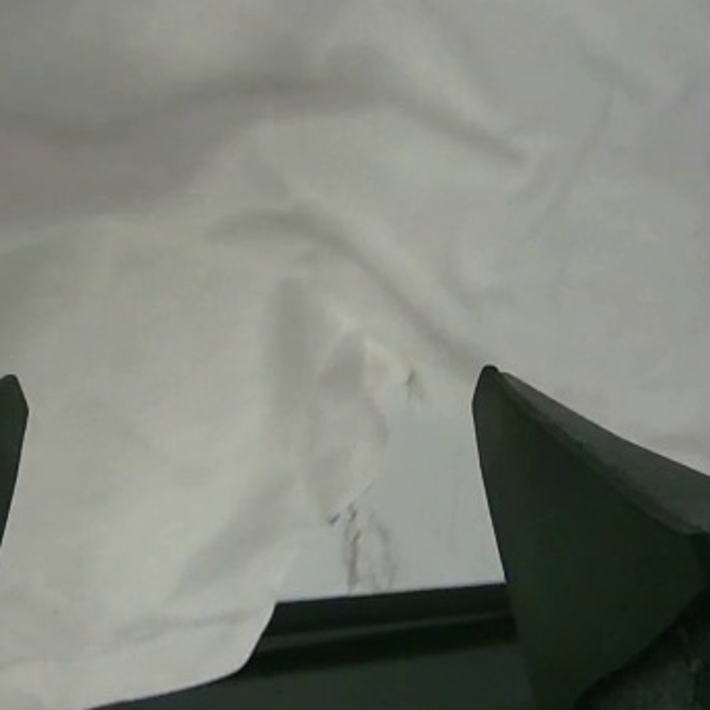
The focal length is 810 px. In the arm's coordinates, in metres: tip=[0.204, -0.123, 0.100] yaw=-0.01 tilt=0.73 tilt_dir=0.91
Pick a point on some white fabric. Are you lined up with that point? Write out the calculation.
White fabric: pixel (221, 116)
Where the gripper would land if lowered straight down: (89, 272)
Gap right in the image ≈ 0.041 m
Gap up in the image ≈ 0.041 m
Image right, in the arm's axes = (cos(yaw), sin(yaw)) = (cos(-0.01), sin(-0.01)) = (1.000, -0.010)
Image up, in the arm's axes = (-sin(yaw), cos(yaw)) = (0.010, 1.000)
Move = gap right × image right + gap up × image up = 0.041 × (1.000, -0.010) + 0.041 × (0.010, 1.000) = (0.041, 0.041) m
Goal = tip + move = (0.204, -0.123) + (0.041, 0.041) = (0.245, -0.082) m
Distance to move = √(0.041² + 0.041²) = 0.058 m
Lined up (within 0.02 m)? 0.058 ≥ 0.02, so no
